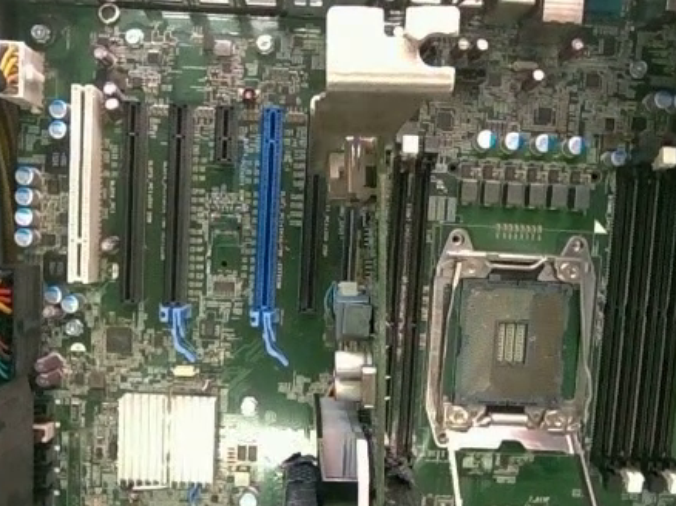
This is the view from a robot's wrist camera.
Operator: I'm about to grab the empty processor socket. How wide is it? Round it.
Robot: Maybe 5 cm.
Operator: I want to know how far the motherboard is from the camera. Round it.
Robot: About 28 cm from the camera.
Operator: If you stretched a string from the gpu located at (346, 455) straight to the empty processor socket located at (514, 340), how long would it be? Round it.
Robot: Just about 17 cm.
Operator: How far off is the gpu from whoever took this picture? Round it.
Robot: Somewhere near 14 cm.
